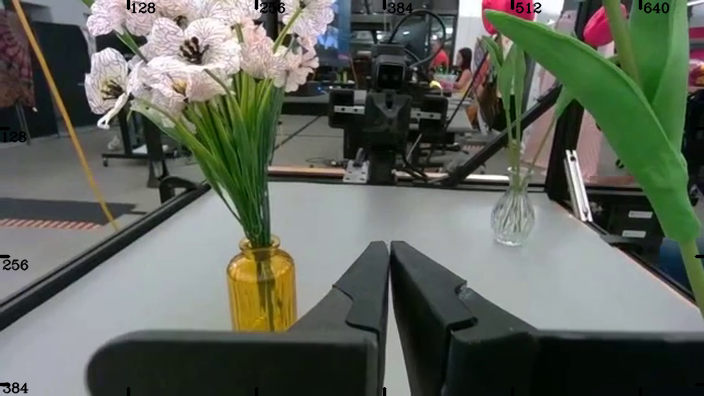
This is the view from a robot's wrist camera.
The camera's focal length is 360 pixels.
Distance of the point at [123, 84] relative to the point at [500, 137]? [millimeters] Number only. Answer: 679
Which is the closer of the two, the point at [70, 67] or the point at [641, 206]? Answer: point at [641, 206]
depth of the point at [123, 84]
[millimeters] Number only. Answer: 158
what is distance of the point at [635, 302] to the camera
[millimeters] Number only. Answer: 407
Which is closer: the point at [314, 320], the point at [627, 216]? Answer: point at [314, 320]
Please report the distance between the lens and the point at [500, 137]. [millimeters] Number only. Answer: 706
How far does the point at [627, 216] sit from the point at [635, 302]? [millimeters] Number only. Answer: 420
